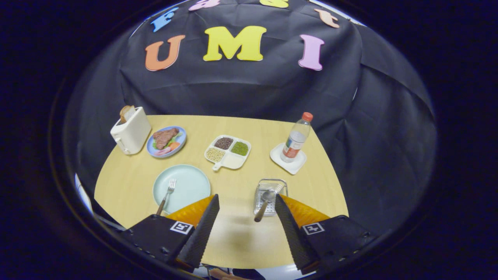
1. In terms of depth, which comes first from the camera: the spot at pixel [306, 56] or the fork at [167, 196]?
the fork at [167, 196]
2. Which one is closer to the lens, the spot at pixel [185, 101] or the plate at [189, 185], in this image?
the plate at [189, 185]
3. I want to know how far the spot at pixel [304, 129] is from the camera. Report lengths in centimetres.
35.3 centimetres
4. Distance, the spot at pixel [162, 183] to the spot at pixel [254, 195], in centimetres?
31.6 centimetres
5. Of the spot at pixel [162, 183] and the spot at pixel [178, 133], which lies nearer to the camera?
the spot at pixel [162, 183]
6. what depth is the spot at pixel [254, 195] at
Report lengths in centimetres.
35.4 centimetres
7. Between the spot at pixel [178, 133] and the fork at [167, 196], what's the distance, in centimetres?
34.6 centimetres
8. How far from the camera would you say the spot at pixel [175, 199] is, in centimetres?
29.7 centimetres
